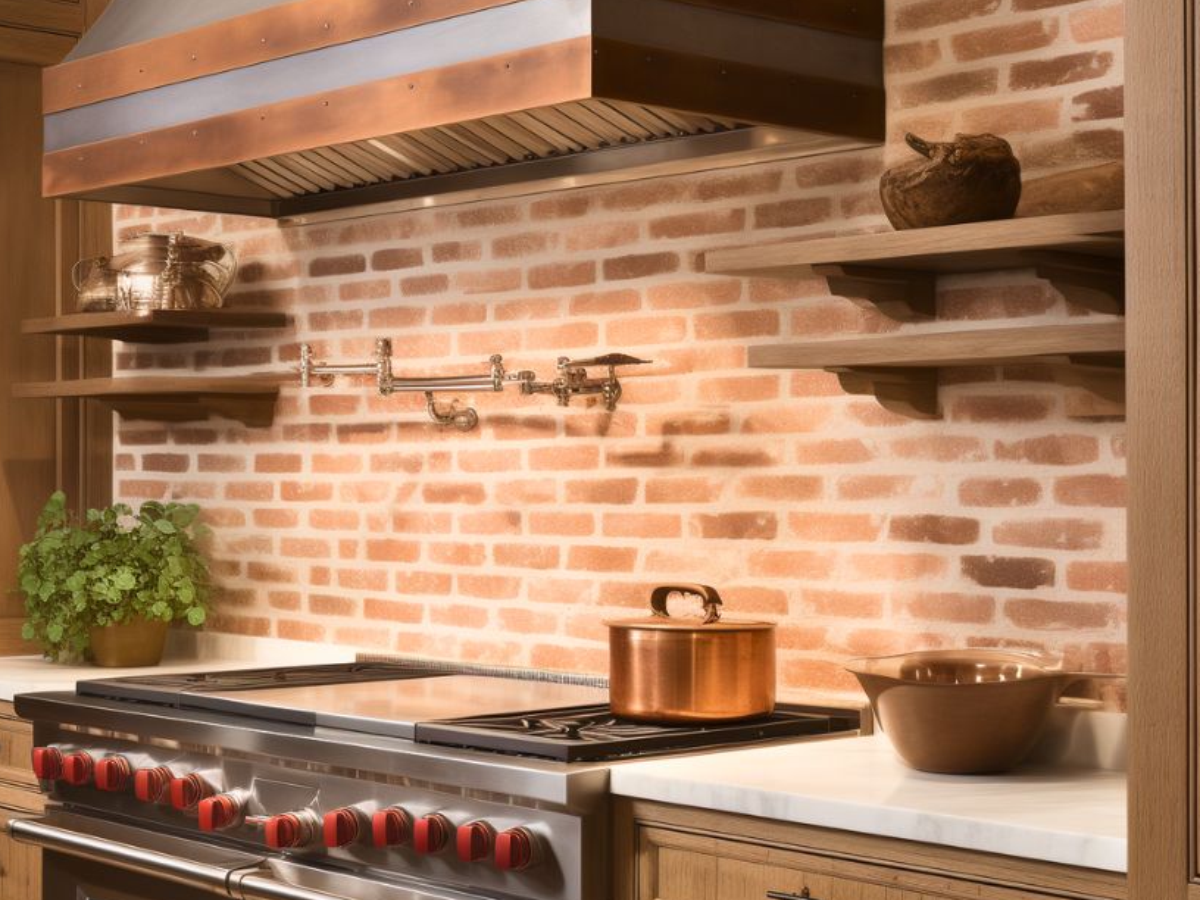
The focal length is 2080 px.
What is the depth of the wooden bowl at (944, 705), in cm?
261.7
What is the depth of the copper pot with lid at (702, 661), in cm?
297.9
